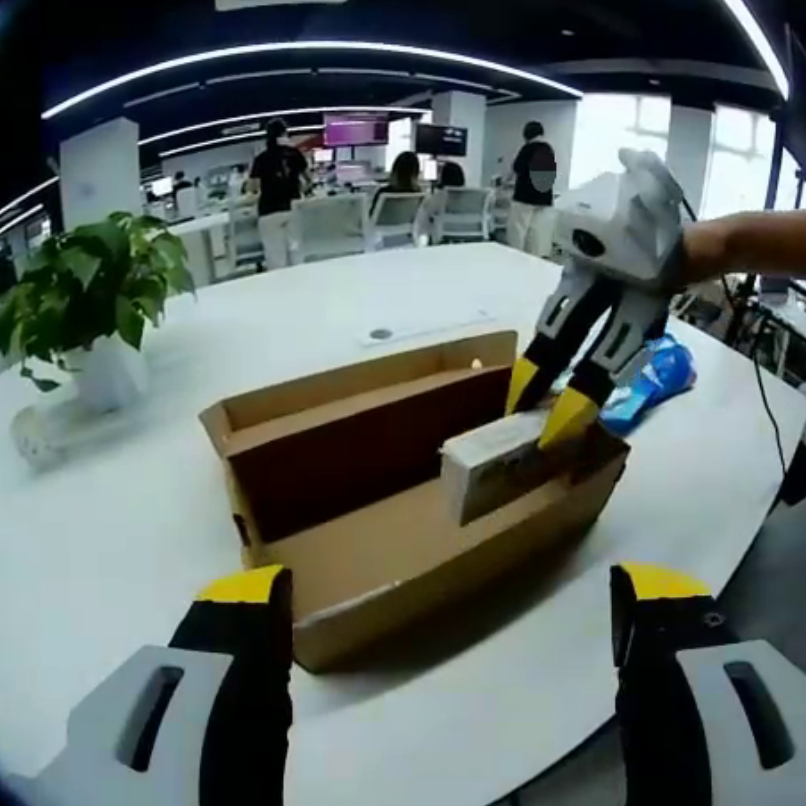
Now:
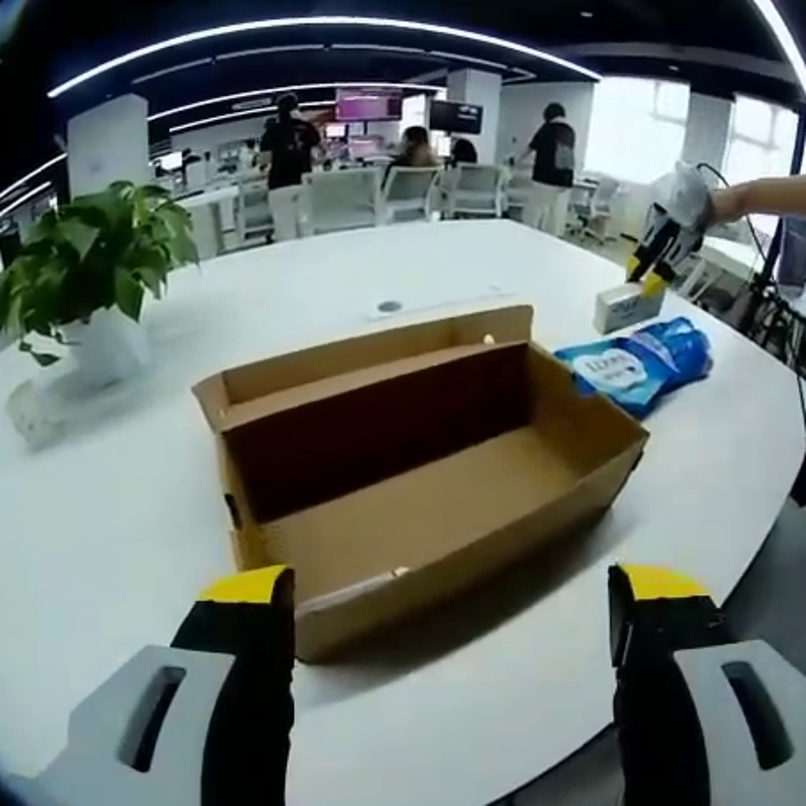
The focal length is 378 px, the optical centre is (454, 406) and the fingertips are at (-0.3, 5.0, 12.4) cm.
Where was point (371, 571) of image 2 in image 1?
[371, 585]
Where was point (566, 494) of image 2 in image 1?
[552, 507]
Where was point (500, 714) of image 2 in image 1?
[497, 717]
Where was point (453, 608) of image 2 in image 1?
[449, 618]
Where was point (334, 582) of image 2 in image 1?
[336, 596]
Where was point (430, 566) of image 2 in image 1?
[425, 576]
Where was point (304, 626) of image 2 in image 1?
[305, 636]
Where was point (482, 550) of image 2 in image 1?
[474, 560]
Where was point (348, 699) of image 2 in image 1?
[351, 707]
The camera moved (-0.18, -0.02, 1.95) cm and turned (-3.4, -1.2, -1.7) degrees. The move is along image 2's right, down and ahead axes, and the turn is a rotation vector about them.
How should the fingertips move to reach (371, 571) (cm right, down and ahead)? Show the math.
In image 1: (371, 585)
Lens distortion: too large to triangulate
Depth ≈ 25.5 cm
Right of the camera ≈ -6.1 cm
Down from the camera ≈ 12.2 cm
From the fingertips = (right, down, depth) − fingertips = (-6.1, 12.2, 25.5) − (-0.3, 5.0, 12.4) = (-5.8, 7.2, 13.1) cm
Is that point where the fingertips would close? no
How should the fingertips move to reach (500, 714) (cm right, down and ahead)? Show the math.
In image 1: (497, 717)
Lens distortion: too large to triangulate
Depth ≈ 18.1 cm
Right of the camera ≈ 2.9 cm
Down from the camera ≈ 19.7 cm
From the fingertips = (right, down, depth) − fingertips = (2.9, 19.7, 18.1) − (-0.3, 5.0, 12.4) = (3.2, 14.7, 5.7) cm
Is that point where the fingertips would close? no
